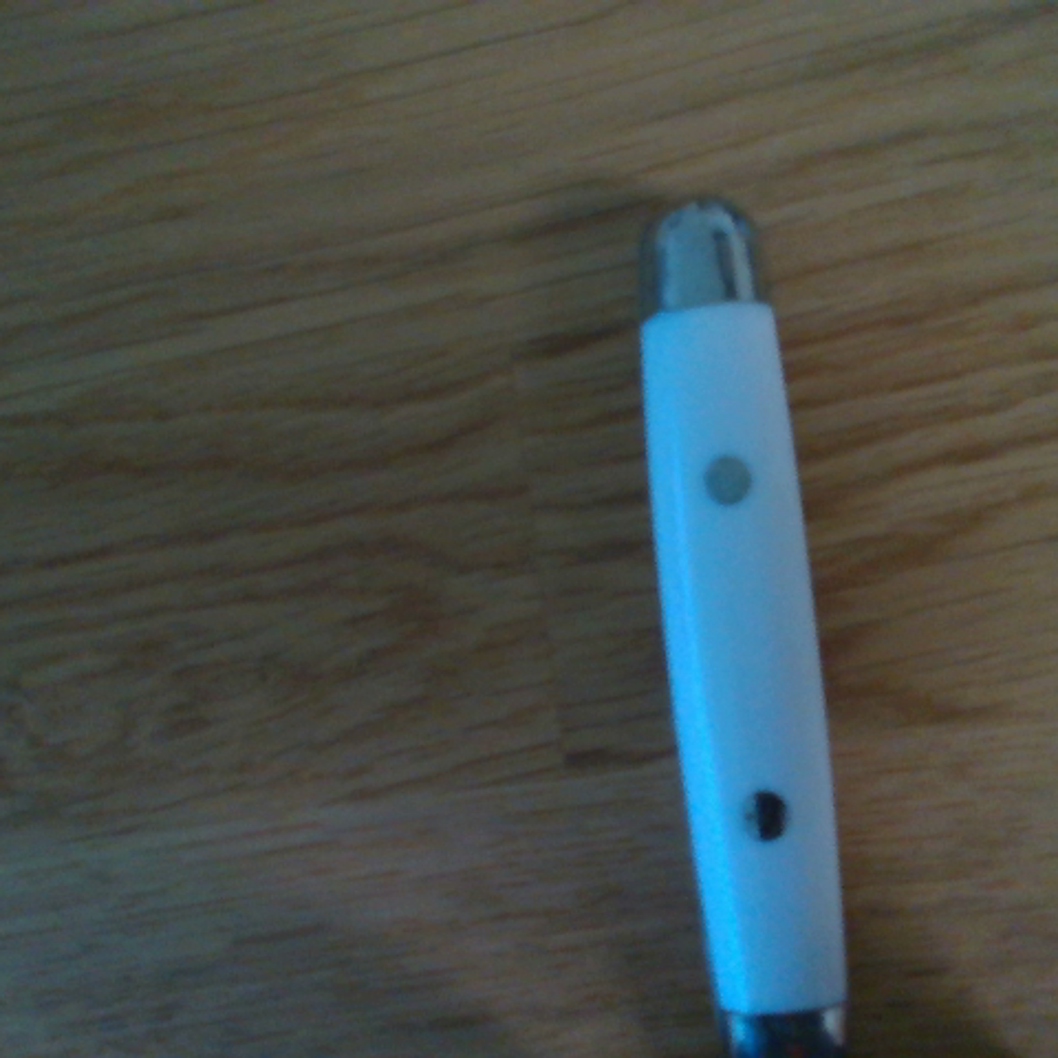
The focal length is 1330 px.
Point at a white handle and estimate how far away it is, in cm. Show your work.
Position in the image: (724, 490)
Opposite edges: (702, 308), (784, 1013)
Size in the image = √((784 - 702)² + (1013 - 308)²) = 710 px
Real size ≈ 7.0 cm
Distance from the camera = focal length · real size / size in the image = 1330 · 7.0 / 710 = 13.1 cm
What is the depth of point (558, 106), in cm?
15.7
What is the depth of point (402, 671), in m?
0.151
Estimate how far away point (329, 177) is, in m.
0.158
